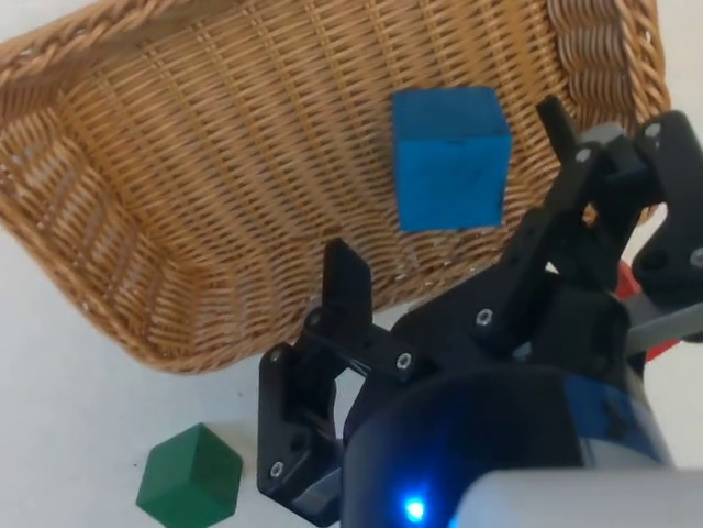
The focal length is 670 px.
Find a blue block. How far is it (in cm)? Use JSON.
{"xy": [453, 142], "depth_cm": 28.7}
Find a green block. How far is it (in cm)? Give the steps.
Pixel: (189, 490)
Opposite edges: (146, 465), (237, 490)
Apparent size = sqrt((237 - 146)^2 + (490 - 465)^2) = 94 px
Actual size: about 6.8 cm
Distance = focal length * actual size / apparent size = 670 * 6.8 / 94 = 48.5 cm
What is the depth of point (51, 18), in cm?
32.1
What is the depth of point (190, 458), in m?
0.463
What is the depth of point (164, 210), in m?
0.365
